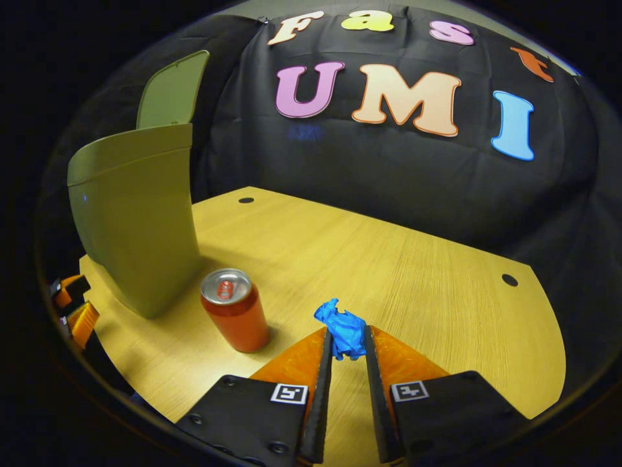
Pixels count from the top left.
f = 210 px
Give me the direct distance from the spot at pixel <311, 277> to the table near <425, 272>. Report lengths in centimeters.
23.7 cm
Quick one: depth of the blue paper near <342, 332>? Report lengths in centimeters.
13.2 cm
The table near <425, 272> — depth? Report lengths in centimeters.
39.0 cm
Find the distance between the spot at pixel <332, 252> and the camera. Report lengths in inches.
17.7 in
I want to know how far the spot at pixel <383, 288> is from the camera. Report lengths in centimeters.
34.4 cm
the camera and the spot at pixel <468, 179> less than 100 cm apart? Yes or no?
Yes
